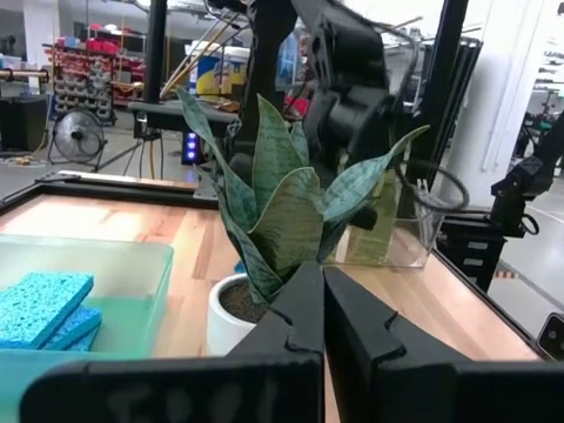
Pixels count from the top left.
Tell me by how much pixel (x=561, y=86) is farther from the camera than pixel (x=437, y=112).
(A) 2.61 meters
(B) 5.52 meters
A

Judging from the image, how far is pixel (x=437, y=112) from pixel (x=523, y=60)?
(A) 6.04 meters
(B) 2.90 meters
(C) 1.39 meters
(D) 0.67 meters
B

I'd like the distance from the camera to pixel (x=496, y=166).
(A) 3.25 meters
(B) 1.81 meters
A

Quick check: how far is pixel (x=155, y=391) from pixel (x=561, y=86)?
(A) 4.31 meters
(B) 11.56 meters
(C) 18.92 meters
(D) 7.06 meters
A

